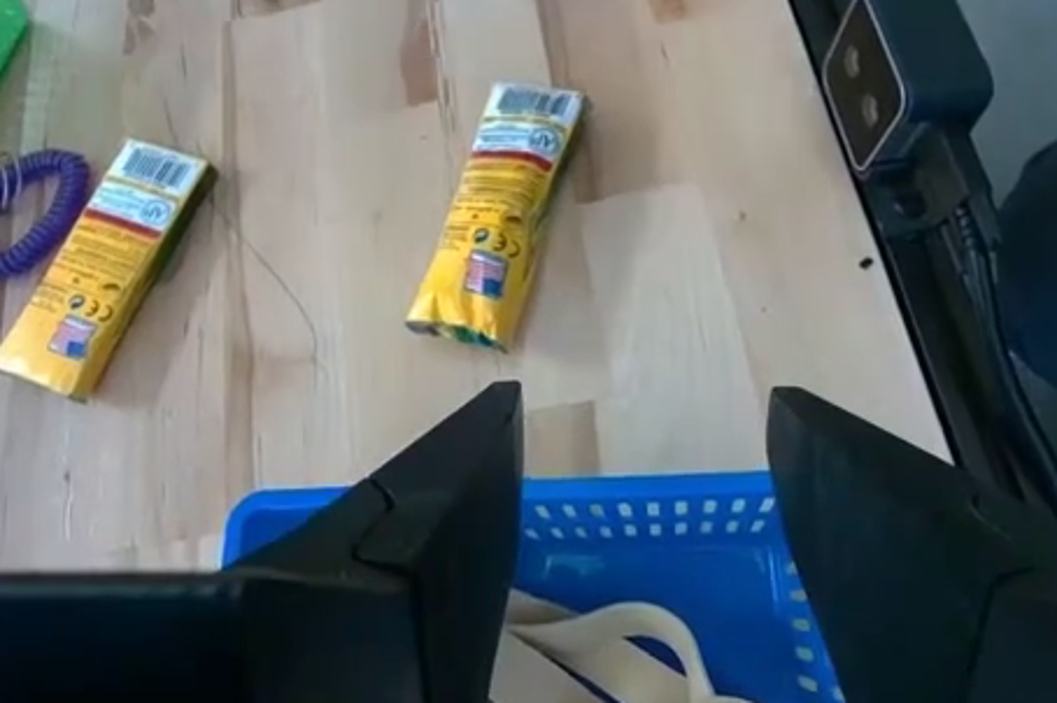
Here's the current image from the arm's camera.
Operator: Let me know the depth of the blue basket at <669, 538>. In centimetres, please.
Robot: 21.7
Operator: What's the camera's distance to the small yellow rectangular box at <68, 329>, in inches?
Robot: 10.2
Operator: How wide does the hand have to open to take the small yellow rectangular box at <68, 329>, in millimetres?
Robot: 36
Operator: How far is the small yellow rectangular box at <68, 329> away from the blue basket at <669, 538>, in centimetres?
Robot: 21.4
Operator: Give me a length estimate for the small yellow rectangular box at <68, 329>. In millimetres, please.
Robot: 94
